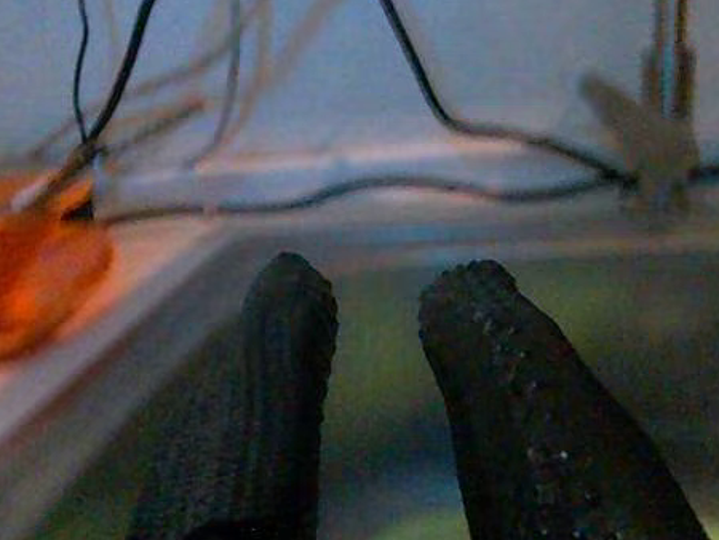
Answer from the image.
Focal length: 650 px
Guess how far the spot at (294, 43) is from the lens.
A. 71.1 centimeters
B. 41.5 centimeters
B
Which of these two is further from the camera: the spot at (285, 208), the spot at (317, 395)?
A. the spot at (285, 208)
B. the spot at (317, 395)
A
At what distance from the camera does the spot at (456, 11) appear?
A. 124.4 centimeters
B. 38.3 centimeters
C. 69.0 centimeters
B
Range to the spot at (507, 34)?
A. 78.8 centimeters
B. 38.3 centimeters
B
For this image, determine the depth of the spot at (275, 181).
A. 23.8 centimeters
B. 45.9 centimeters
B
For this image, determine the depth of the spot at (248, 329).
A. 8.1 centimeters
B. 14.7 centimeters
A
Distance of the spot at (285, 208) relative to the spot at (275, 181)?
2.1 centimeters.
